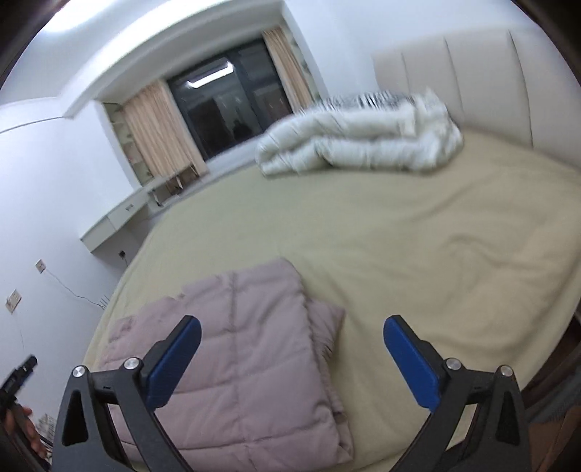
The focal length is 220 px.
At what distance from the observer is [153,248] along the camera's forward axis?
3.119 feet

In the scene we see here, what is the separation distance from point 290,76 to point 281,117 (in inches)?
25.91

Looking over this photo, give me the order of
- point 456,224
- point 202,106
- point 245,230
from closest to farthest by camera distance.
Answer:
point 456,224
point 245,230
point 202,106

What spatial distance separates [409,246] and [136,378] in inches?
15.45

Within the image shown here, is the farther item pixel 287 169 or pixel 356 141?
pixel 287 169

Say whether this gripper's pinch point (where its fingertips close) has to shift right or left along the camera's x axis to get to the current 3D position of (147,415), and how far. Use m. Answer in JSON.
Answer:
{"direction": "left", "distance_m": 0.045}

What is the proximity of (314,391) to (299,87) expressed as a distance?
3.22 m

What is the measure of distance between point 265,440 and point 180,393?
0.372ft

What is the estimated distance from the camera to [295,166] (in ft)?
3.14

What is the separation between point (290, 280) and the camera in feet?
1.01

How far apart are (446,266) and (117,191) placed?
2.82 m

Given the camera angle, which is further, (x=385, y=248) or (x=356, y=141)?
(x=356, y=141)

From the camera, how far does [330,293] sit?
13.17 inches

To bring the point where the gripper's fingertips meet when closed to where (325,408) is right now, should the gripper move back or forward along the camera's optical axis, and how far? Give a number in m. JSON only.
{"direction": "forward", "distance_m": 0.034}

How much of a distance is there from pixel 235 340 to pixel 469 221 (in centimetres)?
43.8

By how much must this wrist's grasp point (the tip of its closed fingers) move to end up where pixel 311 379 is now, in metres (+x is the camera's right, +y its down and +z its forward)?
(0.019, 0.082, 0.051)

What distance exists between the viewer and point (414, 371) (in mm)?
76

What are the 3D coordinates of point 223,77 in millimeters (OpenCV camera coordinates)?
(-942, -2450, 2313)

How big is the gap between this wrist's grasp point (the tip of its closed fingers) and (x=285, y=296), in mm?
147

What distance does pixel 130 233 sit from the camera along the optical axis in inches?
87.51

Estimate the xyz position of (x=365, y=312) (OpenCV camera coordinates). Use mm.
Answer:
(102, 84, 283)

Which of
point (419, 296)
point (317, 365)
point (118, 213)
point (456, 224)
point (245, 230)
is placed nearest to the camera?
point (317, 365)

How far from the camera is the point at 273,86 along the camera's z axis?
252.9 centimetres

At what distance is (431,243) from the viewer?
12.80 inches

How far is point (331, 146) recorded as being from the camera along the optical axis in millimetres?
774

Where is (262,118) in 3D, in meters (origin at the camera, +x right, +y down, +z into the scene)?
(-0.398, -1.903, 2.782)

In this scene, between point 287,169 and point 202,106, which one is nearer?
point 287,169
